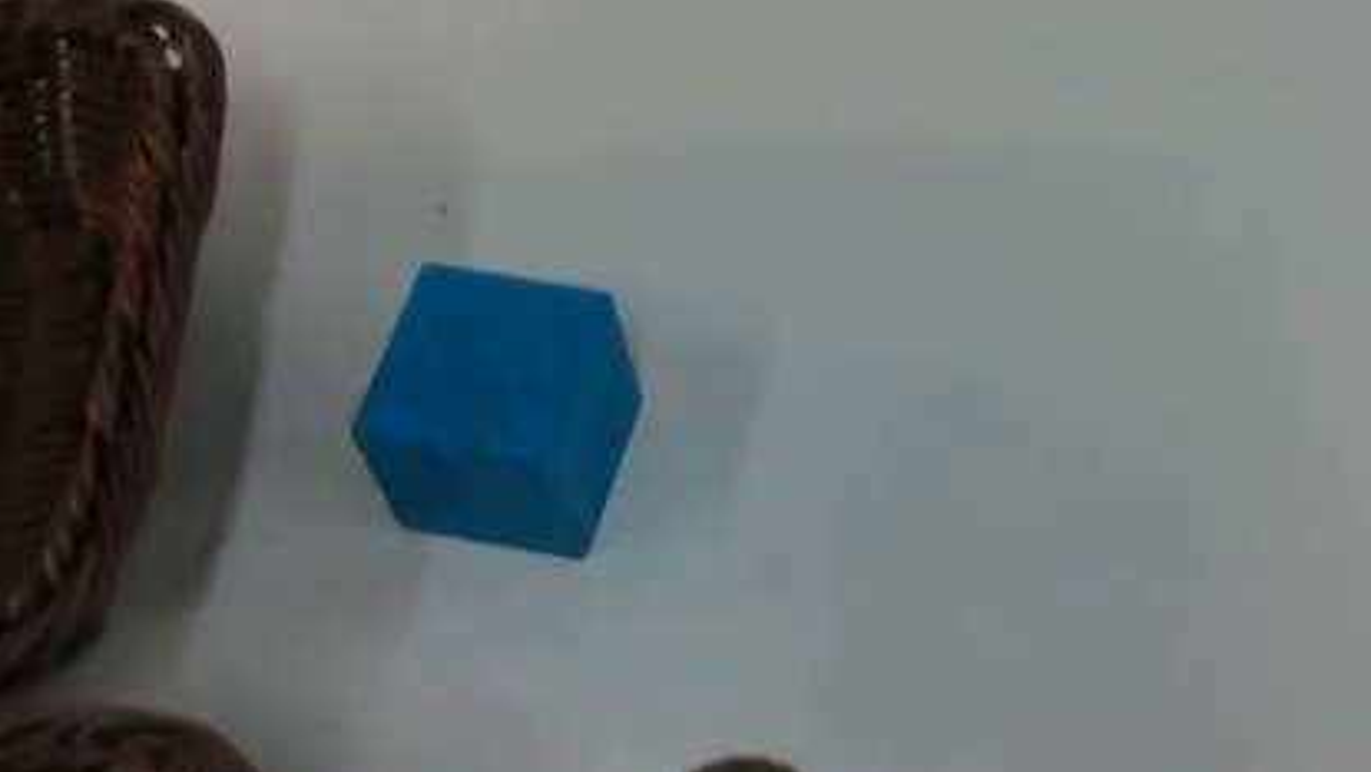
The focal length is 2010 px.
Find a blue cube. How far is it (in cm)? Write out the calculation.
Pixel: (505, 395)
Endpoints: (371, 386), (629, 432)
Apparent size = sqrt((629 - 371)^2 + (432 - 386)^2) = 262 px
Real size: about 6.7 cm
Distance = focal length * real size / apparent size = 2010 * 6.7 / 262 = 51.4 cm
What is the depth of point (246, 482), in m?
0.516
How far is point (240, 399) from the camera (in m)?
0.530
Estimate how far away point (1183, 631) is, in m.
0.480
